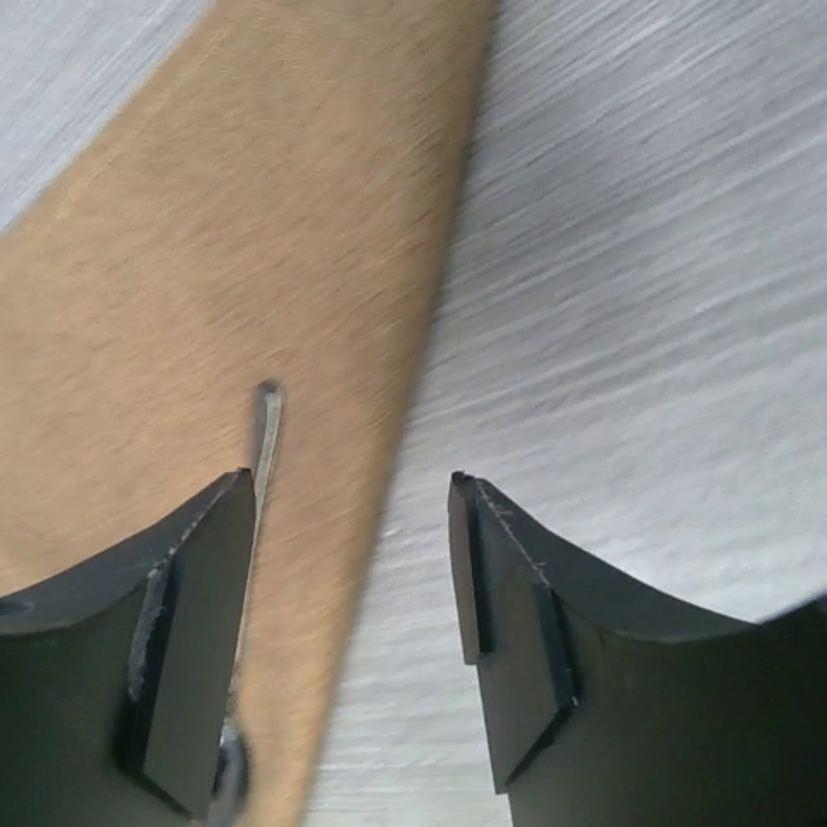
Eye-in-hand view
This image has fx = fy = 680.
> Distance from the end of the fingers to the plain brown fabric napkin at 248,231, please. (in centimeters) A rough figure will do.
11 centimeters
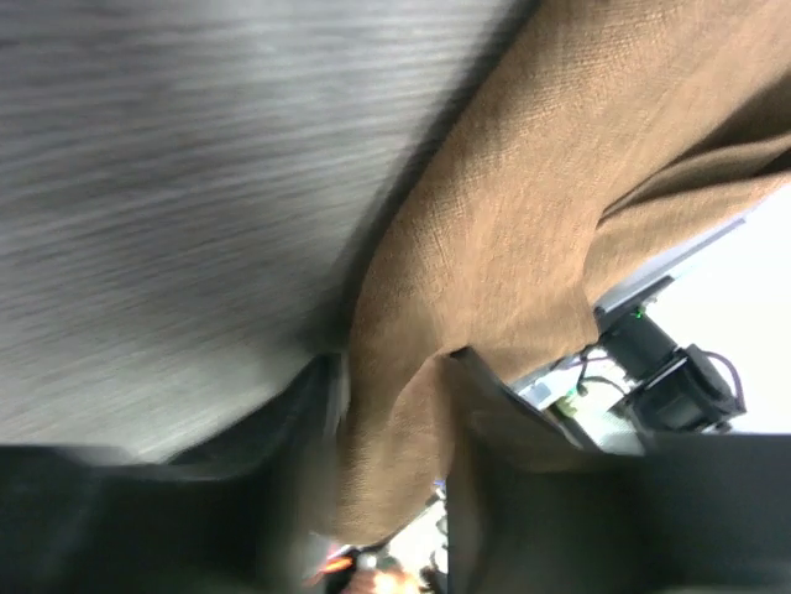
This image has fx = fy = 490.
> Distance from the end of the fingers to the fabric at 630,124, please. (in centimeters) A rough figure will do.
10 centimeters
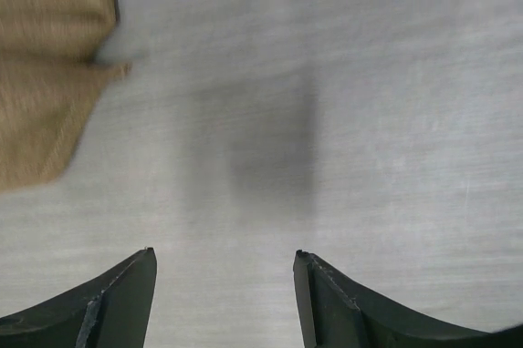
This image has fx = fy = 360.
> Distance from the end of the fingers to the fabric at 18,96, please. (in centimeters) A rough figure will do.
14 centimeters
